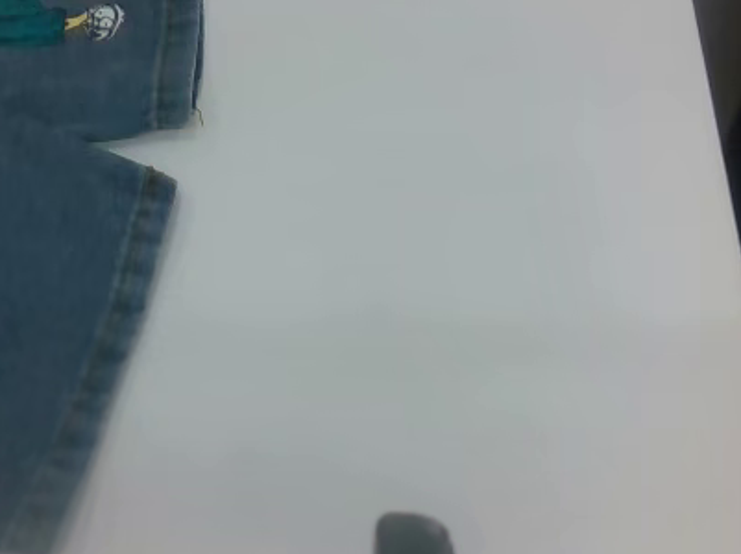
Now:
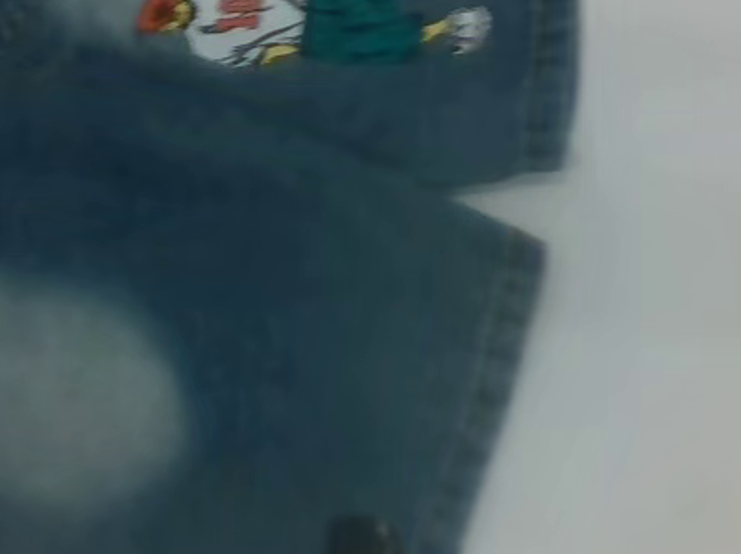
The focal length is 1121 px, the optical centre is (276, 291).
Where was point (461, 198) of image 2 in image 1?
[99, 144]
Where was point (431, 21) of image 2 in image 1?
[73, 14]
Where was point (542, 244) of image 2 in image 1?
[173, 181]
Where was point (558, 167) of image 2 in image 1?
[186, 124]
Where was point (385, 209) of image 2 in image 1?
[28, 158]
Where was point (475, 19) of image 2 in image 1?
[112, 13]
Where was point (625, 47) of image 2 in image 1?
[240, 30]
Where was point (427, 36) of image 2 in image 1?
[69, 25]
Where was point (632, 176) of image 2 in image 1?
[248, 126]
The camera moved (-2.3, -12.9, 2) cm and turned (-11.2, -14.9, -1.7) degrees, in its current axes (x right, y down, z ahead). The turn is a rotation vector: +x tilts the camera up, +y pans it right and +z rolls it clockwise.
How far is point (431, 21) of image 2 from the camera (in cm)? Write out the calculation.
Match in image 1: (73, 14)
Lens distortion: small
Corrected for the turn = (73, 14) rotated by (11.2, 14.9, 1.7) degrees = (376, -231)
Shift in y = -231 - 21 = -252 px
Pixels from centre = -231 - 291 = -522 px
Depth = (focal length × move down - pixels from centre × move ahead) / shift = (1121 × (-12.9) - (-522) × 2) / (-252) = (-14460.9 - (-1044)) / (-252) = -13416.9 / (-252) = 53.2 cm
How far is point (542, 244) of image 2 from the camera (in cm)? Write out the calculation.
Match in image 1: (173, 181)
Lens distortion: small
Corrected for the turn = (173, 181) rotated by (11.2, 14.9, 1.7) degrees = (476, -50)
Shift in y = -50 - 244 = -294 px
Pixels from centre = -50 - 291 = -341 px
Depth = (focal length × move down - pixels from centre × move ahead) / shift = (1121 × (-12.9) - (-341) × 2) / (-294) = (-14460.9 - (-682)) / (-294) = -13778.9 / (-294) = 46.9 cm
